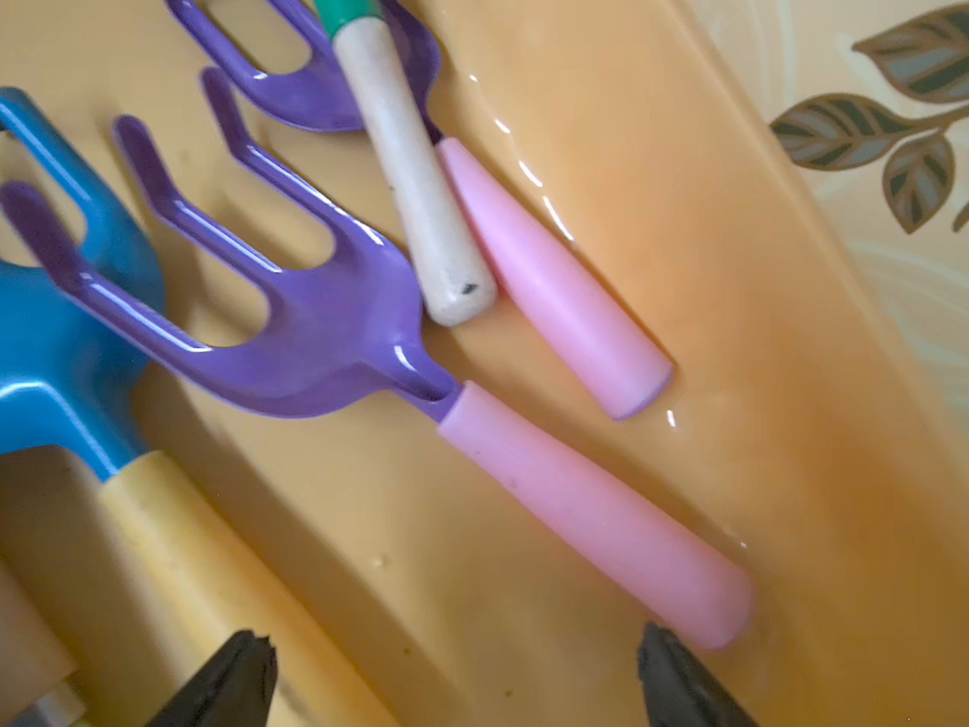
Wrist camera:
- gap between jaw tips and the pink handle at <593, 510>? Measure in centimetres.
- 7.1 centimetres
